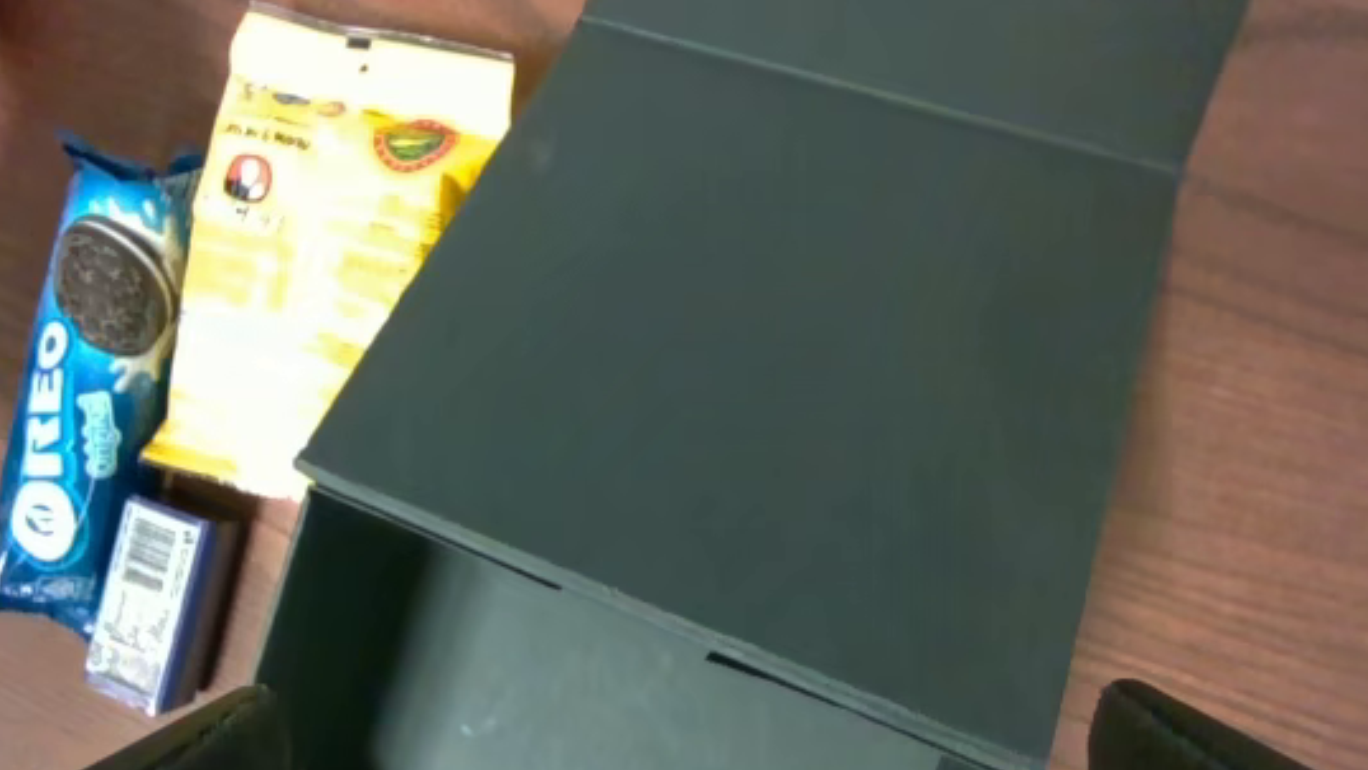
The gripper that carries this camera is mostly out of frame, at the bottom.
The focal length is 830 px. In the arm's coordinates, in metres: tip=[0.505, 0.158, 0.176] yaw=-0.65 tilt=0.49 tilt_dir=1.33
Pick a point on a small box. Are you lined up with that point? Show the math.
Small box: pixel (171, 547)
Spot straight below the gripper: (768, 600)
Gap right in the image ≈ -0.227 m
Gap up in the image ≈ 0.000 m
Image right, in the arm's axes = (cos(yaw), sin(yaw)) = (cos(-0.65), sin(-0.65)) = (0.796, -0.605)
Image up, in the arm's axes = (-sin(yaw), cos(yaw)) = (0.605, 0.796)
Move = gap right * image right + gap up * image up = -0.227 * (0.796, -0.605) + 0.000 * (0.605, 0.796) = (-0.181, 0.137) m
Goal = tip + move = (0.505, 0.158) + (-0.181, 0.137) = (0.324, 0.295) m
Length of the move = sqrt((-0.181)^2 + 0.137^2) = 0.227 m
Lined up (within 0.02 m)? 0.227 >= 0.02, so no
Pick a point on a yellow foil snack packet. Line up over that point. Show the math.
Yellow foil snack packet: pixel (364, 110)
Spot straight below the gripper: (768, 600)
Gap right in the image ≈ -0.143 m
Gap up in the image ≈ 0.151 m
Image right, in the arm's axes = (cos(yaw), sin(yaw)) = (cos(-0.65), sin(-0.65)) = (0.796, -0.605)
Image up, in the arm's axes = (-sin(yaw), cos(yaw)) = (0.605, 0.796)
Move = gap right * image right + gap up * image up = -0.143 * (0.796, -0.605) + 0.151 * (0.605, 0.796) = (-0.022, 0.207) m
Goal = tip + move = (0.505, 0.158) + (-0.022, 0.207) = (0.483, 0.365) m
Length of the move = sqrt((-0.022)^2 + 0.207^2) = 0.208 m
Lined up to begin with (within 0.02 m)? 0.208 >= 0.02, so no
